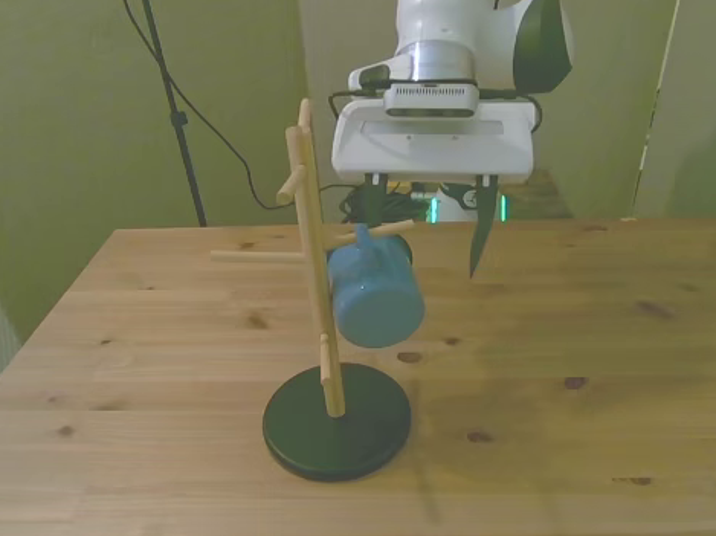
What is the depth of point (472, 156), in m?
0.585
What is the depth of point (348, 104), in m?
0.602
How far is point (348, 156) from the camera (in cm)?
59.9
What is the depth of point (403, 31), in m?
0.614
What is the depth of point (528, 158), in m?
0.579
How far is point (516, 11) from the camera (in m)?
0.655
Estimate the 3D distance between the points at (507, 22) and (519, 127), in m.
0.145
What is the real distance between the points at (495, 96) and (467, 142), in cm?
6.3
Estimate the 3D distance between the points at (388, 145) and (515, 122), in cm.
12.6
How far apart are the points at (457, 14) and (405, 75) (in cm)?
8.2
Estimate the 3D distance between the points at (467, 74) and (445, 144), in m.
0.073
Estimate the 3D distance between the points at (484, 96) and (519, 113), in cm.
4.4
